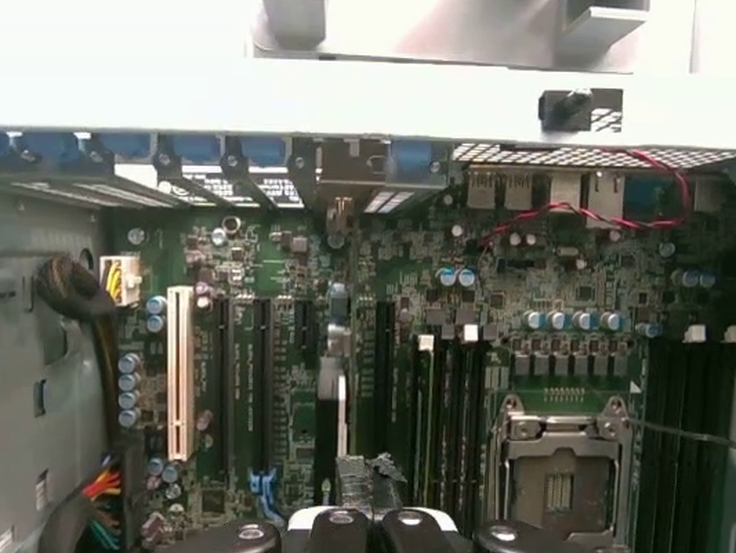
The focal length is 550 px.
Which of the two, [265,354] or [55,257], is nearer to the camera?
[55,257]

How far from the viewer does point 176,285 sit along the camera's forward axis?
0.269m

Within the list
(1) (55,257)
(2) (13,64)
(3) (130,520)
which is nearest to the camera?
(2) (13,64)

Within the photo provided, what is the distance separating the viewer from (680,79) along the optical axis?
0.429 feet

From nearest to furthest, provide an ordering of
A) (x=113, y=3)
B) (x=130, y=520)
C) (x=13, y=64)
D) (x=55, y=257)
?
(x=13, y=64) < (x=55, y=257) < (x=130, y=520) < (x=113, y=3)

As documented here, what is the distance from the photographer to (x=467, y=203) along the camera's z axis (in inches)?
10.46

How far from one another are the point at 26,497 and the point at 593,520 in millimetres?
271

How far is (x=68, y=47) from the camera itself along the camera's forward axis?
0.897ft

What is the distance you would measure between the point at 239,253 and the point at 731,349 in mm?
257

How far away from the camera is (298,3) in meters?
0.254

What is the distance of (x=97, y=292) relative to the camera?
8.99 inches

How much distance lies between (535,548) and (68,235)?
0.222 m

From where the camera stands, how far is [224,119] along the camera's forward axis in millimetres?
123

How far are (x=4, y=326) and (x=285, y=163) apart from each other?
120 millimetres

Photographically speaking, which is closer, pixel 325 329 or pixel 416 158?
pixel 416 158

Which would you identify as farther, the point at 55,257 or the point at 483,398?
the point at 483,398

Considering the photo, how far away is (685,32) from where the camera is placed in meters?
0.306

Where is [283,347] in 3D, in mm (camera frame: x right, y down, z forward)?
(-43, 36, 275)

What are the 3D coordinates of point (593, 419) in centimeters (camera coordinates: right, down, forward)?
(11.7, 7.5, 28.5)

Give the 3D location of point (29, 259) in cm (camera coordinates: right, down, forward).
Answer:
(-13.0, -0.7, 20.2)

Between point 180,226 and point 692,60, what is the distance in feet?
0.939

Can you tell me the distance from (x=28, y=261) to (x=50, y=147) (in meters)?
0.072

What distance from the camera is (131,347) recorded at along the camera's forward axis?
26.8 cm
